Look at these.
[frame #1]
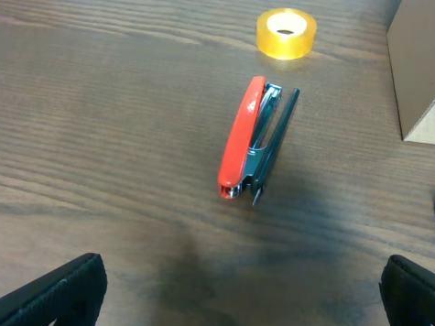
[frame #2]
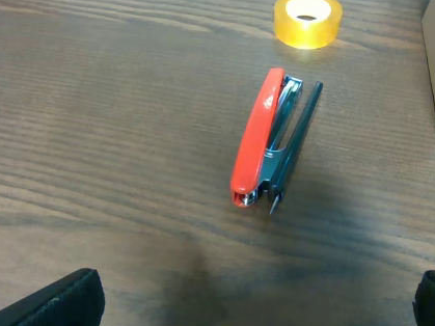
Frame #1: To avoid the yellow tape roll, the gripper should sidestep left.
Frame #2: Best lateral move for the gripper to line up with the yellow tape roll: right.
